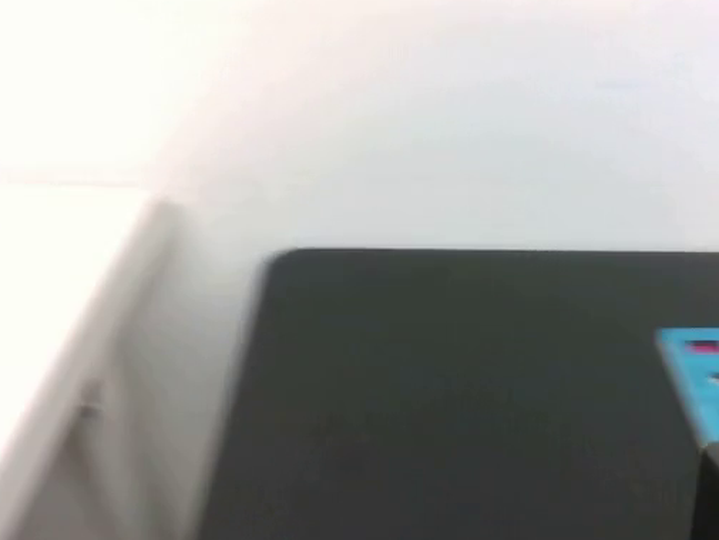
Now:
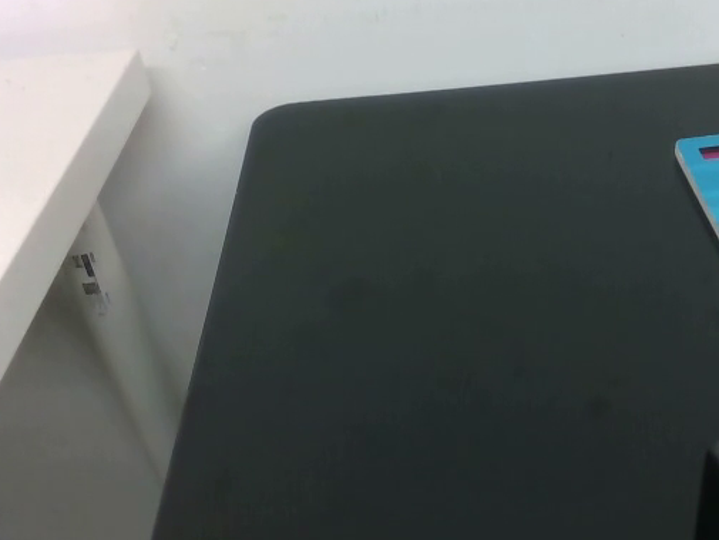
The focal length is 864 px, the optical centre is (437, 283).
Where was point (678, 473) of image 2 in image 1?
out of view
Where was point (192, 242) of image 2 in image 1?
[191, 366]
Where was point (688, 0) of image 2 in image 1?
[684, 193]
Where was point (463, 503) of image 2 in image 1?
out of view
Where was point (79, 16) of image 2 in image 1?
[113, 153]
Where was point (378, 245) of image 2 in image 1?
[372, 411]
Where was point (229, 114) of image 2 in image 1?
[243, 253]
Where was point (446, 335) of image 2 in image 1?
[430, 517]
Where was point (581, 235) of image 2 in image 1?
[568, 421]
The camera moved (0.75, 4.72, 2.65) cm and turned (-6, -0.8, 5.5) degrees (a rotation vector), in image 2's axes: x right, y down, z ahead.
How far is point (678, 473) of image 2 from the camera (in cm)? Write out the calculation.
Match in image 1: out of view, so can't triangulate
Depth by eye: about 36.0 cm
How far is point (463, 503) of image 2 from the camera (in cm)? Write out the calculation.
Match in image 1: out of view, so can't triangulate
Depth by eye: about 35.3 cm
